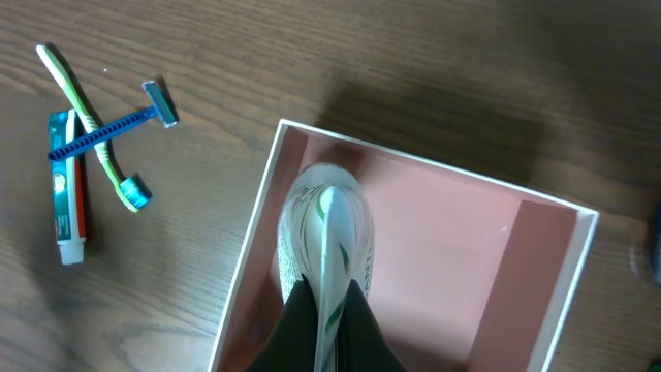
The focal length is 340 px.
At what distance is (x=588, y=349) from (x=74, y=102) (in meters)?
0.502

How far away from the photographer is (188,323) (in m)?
0.315

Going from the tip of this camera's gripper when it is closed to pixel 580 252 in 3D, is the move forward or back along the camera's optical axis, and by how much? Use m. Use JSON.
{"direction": "forward", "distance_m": 0.091}

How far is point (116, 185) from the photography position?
0.311m

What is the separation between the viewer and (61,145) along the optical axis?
1.025 feet

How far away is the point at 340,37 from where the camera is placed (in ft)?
0.958

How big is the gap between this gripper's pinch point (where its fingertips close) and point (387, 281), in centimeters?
20.9

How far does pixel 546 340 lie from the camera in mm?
192

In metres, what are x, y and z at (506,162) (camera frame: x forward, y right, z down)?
(0.277, 0.149, -0.018)

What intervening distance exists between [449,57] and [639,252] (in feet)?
0.720

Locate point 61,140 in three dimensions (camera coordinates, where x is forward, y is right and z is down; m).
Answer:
(0.313, -0.251, -0.042)

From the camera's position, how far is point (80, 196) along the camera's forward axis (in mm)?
316

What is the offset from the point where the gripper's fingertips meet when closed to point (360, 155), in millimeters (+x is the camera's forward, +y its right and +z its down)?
(196, 29, -60)

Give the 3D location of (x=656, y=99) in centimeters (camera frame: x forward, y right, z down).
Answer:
(26.3, 25.9, -6.7)

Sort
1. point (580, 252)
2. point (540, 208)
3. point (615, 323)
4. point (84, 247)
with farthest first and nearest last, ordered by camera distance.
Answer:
point (84, 247), point (615, 323), point (540, 208), point (580, 252)

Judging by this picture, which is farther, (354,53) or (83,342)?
(83,342)

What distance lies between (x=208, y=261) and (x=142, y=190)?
0.091m

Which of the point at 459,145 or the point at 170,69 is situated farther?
the point at 170,69

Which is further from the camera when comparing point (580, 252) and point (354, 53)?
point (354, 53)

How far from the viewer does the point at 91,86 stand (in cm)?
32.2

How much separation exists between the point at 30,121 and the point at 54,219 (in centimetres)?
10.1

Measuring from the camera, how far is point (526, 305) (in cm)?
22.3

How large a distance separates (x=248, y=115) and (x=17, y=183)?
0.250 metres

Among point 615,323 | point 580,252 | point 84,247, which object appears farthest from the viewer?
point 84,247

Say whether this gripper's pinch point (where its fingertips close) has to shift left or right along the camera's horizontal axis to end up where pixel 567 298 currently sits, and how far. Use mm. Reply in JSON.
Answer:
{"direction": "right", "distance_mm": 134}

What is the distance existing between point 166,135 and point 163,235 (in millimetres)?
94

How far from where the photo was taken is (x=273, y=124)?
0.987 feet
